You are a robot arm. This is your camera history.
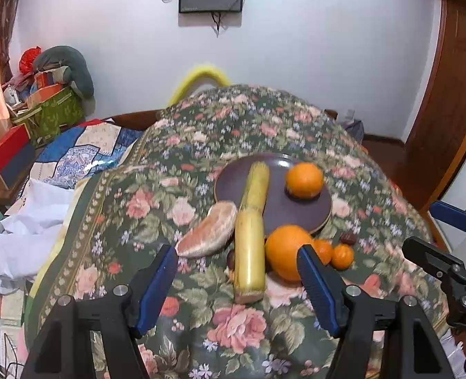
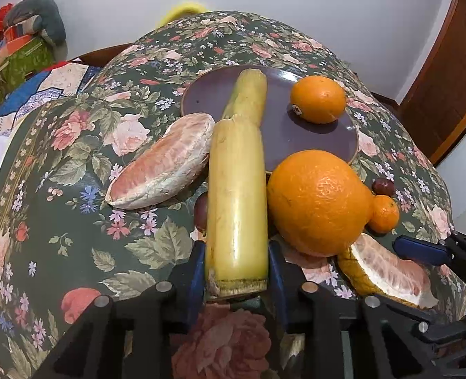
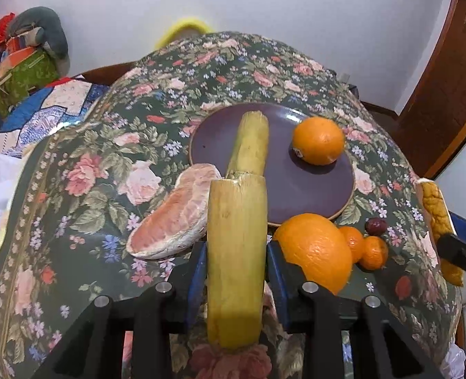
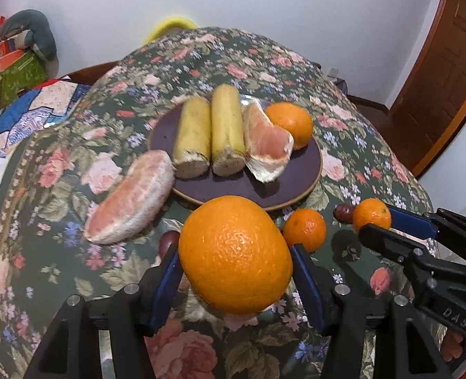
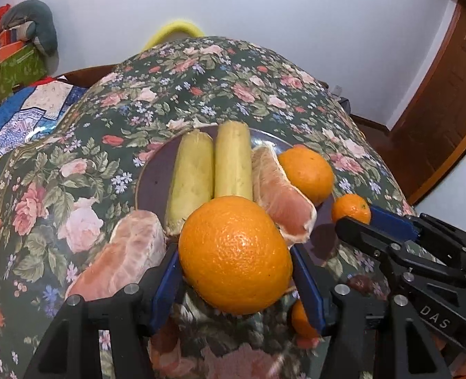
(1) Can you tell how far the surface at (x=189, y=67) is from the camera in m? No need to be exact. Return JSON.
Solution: {"result_m": 0.36}
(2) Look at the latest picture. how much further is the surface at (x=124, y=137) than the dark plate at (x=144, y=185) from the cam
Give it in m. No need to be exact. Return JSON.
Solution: {"result_m": 0.06}
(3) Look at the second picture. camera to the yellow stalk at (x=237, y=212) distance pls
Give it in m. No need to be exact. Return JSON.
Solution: {"result_m": 0.10}
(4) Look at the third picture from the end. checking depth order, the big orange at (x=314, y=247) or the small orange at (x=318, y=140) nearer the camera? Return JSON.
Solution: {"result": "big orange"}
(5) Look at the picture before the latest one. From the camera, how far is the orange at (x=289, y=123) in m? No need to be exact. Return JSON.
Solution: {"result_m": 0.21}
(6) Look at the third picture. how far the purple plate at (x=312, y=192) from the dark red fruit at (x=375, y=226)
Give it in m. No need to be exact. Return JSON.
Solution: {"result_m": 0.08}
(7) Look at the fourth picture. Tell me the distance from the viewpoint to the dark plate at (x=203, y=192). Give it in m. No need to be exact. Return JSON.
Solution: {"result_m": 0.19}
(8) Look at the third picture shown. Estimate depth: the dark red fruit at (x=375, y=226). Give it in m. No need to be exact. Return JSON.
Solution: {"result_m": 0.19}
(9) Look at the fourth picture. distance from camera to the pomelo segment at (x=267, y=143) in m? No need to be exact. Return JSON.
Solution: {"result_m": 0.19}
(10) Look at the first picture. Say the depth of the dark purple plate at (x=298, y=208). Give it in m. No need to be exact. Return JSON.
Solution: {"result_m": 0.33}
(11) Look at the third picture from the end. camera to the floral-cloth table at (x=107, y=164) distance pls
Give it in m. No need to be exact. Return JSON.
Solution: {"result_m": 0.19}
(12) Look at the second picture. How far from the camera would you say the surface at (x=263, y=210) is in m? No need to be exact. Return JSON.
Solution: {"result_m": 0.11}
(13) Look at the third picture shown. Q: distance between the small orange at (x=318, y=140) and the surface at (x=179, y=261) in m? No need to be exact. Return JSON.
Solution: {"result_m": 0.18}
